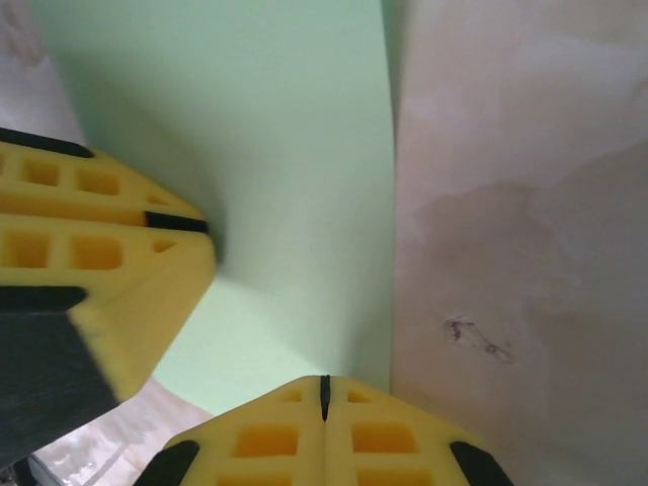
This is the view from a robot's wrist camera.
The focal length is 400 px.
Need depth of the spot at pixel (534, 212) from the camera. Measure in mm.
66 millimetres
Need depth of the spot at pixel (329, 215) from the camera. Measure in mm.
88 millimetres
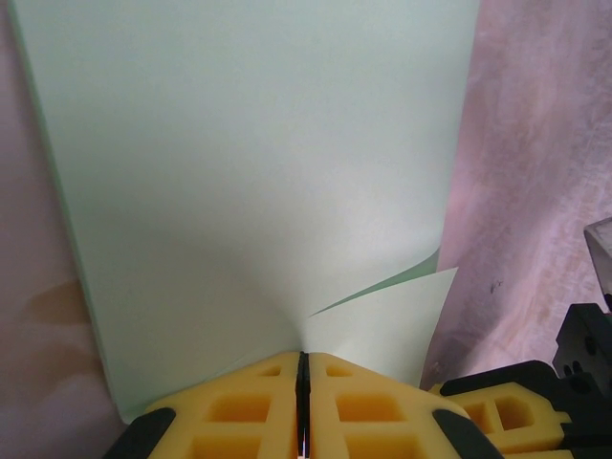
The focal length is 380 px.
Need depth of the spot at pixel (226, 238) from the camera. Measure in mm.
70 millimetres
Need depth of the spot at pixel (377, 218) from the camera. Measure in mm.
101 millimetres
